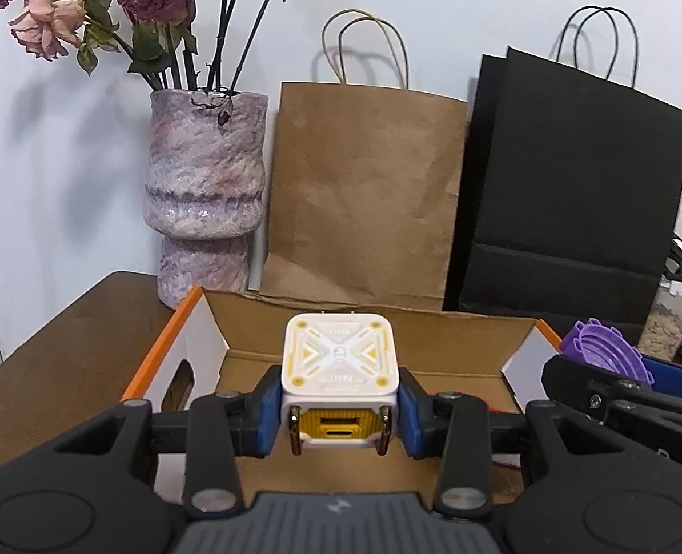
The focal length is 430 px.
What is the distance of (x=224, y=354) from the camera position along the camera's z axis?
37.6cm

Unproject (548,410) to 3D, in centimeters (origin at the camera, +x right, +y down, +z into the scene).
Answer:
(5.1, 3.3, 9.2)

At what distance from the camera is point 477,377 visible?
41.0 cm

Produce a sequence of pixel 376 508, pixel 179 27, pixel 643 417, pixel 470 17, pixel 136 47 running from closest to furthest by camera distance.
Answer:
pixel 376 508 → pixel 643 417 → pixel 179 27 → pixel 136 47 → pixel 470 17

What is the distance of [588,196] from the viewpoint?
0.384 metres

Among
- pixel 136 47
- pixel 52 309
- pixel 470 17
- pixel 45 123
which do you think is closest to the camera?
pixel 136 47

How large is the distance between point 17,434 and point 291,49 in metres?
0.481

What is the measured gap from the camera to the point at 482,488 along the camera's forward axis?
2.46 inches

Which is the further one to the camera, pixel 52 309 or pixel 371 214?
pixel 52 309

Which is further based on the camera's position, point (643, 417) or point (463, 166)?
point (463, 166)

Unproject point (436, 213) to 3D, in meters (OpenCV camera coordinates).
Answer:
(0.101, -0.067, 0.440)

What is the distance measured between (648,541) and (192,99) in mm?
407

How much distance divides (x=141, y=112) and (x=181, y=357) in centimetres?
36.4

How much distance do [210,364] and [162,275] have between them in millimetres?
168

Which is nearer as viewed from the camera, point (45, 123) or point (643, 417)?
point (643, 417)

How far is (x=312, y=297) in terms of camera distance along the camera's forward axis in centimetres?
47.2

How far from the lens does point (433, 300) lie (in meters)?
0.461

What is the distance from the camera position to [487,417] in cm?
8.9

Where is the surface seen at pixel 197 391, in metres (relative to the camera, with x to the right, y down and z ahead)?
(-0.109, 0.088, 0.306)

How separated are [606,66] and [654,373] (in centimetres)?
45.8

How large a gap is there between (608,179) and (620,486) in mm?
421

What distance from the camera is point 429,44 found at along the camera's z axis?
0.439 meters

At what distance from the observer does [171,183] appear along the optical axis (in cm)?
38.4
